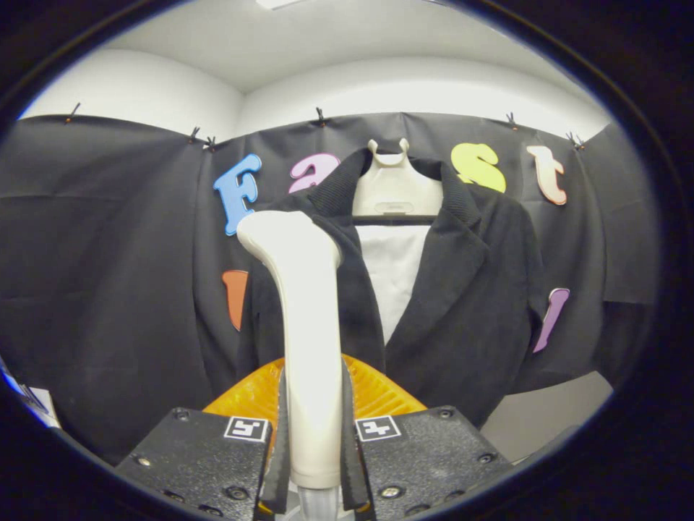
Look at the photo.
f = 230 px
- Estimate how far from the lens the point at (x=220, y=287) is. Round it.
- The point at (x=220, y=287) is at a depth of 82 cm.
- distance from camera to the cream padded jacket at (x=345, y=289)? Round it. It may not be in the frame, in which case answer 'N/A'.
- N/A
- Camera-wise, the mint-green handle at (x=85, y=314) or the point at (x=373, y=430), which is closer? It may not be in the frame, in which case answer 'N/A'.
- N/A
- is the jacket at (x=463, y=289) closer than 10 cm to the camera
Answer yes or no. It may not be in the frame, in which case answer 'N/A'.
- No.
